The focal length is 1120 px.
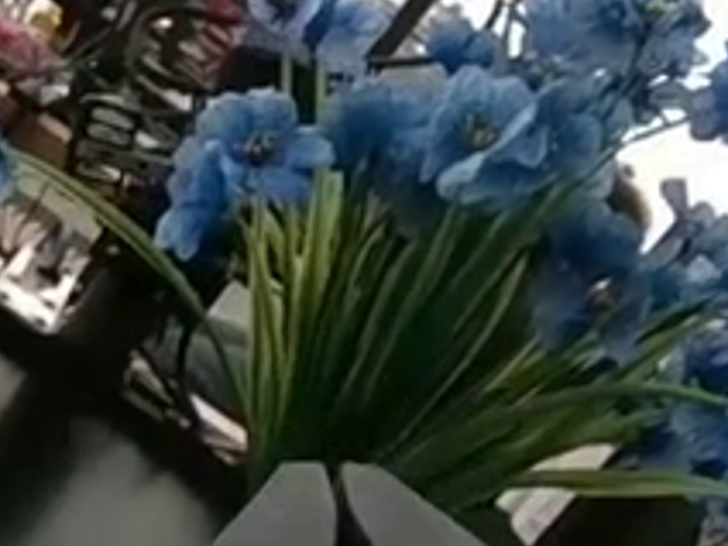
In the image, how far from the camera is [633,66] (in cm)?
29.6

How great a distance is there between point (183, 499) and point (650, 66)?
495 millimetres

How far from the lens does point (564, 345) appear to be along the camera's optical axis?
1.045ft

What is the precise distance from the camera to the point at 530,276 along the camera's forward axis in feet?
1.051

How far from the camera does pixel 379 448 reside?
319 mm

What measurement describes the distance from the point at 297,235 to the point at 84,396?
466 mm

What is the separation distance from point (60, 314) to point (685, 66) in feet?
1.854

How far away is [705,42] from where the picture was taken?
301mm

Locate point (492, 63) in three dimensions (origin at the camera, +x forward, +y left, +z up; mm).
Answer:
(309, -33, 56)

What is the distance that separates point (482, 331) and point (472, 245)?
2.5cm

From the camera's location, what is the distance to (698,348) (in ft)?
1.033

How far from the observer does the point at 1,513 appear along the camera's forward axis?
52.8cm

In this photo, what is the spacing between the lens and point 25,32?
7.015 ft

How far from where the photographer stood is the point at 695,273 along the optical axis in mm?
325

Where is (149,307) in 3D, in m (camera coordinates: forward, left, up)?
(0.763, 0.151, -0.024)

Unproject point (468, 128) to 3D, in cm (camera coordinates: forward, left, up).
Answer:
(29.8, -2.6, 3.7)
